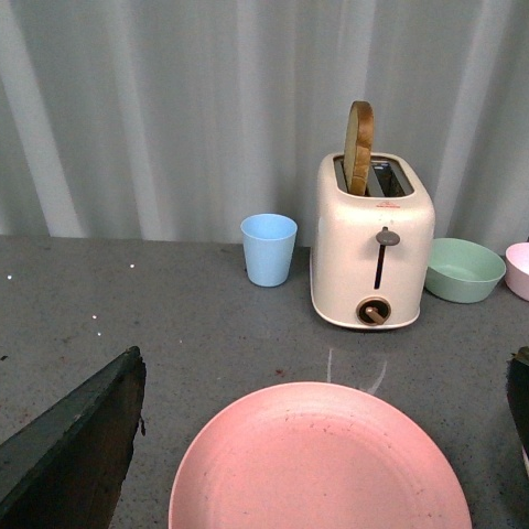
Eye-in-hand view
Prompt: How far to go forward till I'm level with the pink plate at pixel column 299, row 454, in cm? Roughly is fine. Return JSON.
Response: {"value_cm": 18}

